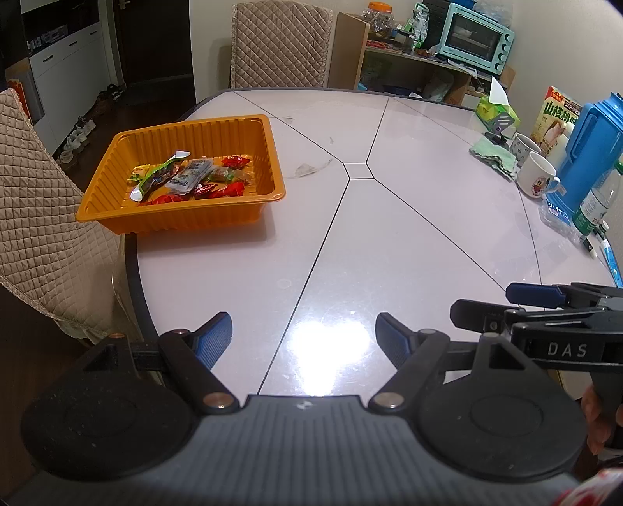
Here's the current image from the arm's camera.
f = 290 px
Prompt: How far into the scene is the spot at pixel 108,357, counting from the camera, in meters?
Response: 0.076 m

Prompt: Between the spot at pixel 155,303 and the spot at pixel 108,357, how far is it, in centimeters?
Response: 25.5 cm

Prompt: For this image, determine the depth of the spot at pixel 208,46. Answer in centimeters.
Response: 117.4 cm

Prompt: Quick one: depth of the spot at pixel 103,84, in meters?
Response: 2.056 m

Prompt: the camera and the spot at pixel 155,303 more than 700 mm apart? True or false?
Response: false

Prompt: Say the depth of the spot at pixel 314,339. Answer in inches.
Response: 11.9 in

